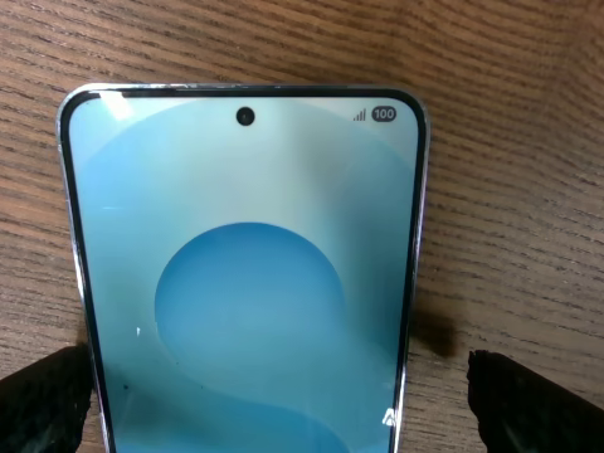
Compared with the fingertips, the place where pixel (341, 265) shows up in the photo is higher.
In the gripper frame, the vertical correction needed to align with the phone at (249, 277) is 2.4 centimetres up.
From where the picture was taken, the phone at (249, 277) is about 8.8 centimetres away.
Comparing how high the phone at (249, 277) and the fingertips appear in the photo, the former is higher.
